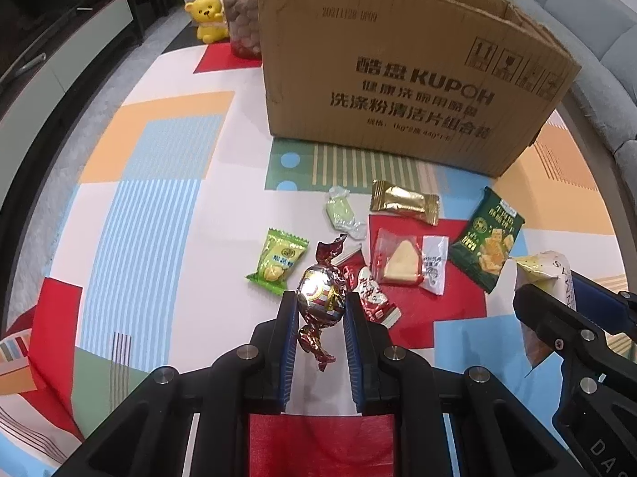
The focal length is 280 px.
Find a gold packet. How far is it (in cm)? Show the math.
Location: (403, 202)
Edge pixels: (371, 194), (440, 209)
Apparent size = √((440 - 371)² + (209 - 194)²) = 71 px
True size ≈ 5.9 cm
Depth = focal length × true size / apparent size = 280 × 5.9 / 71 = 23.3 cm
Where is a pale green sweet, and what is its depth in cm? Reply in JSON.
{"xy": [342, 213], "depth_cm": 21.0}
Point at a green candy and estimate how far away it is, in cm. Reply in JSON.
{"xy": [278, 261], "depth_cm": 18.8}
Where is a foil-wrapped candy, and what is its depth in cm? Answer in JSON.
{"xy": [321, 297], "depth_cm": 11.1}
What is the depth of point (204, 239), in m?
0.208
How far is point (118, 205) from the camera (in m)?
0.219
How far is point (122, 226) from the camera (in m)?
0.210
